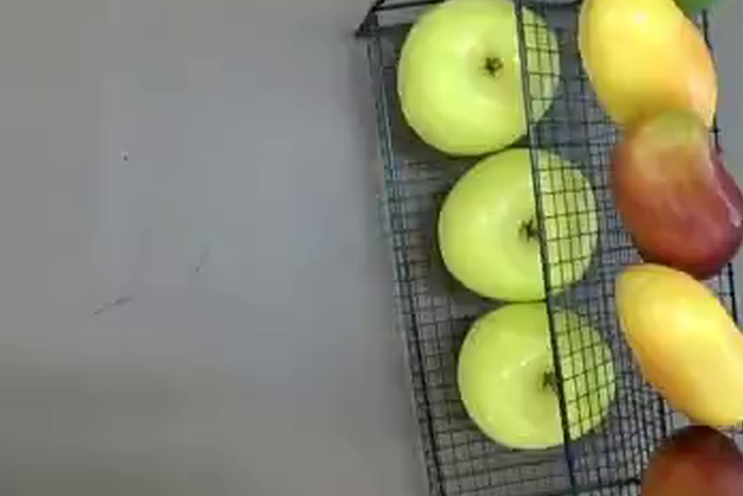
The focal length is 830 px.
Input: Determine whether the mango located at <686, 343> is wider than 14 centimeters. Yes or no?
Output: no
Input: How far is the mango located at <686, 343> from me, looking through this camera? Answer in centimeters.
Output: 46.4
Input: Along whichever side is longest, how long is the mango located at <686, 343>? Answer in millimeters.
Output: 114
